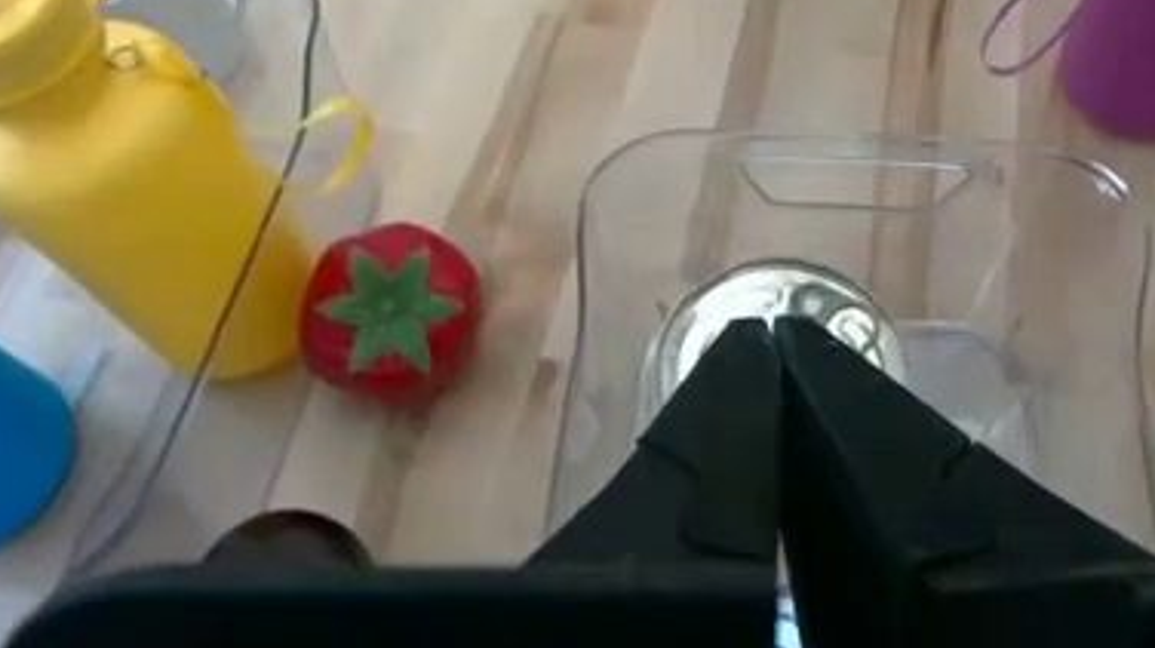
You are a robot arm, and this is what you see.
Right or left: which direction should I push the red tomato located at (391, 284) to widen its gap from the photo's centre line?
Left.

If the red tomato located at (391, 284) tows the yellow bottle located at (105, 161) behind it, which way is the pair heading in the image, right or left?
Right.

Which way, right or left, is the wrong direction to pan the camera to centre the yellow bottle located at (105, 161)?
Right.

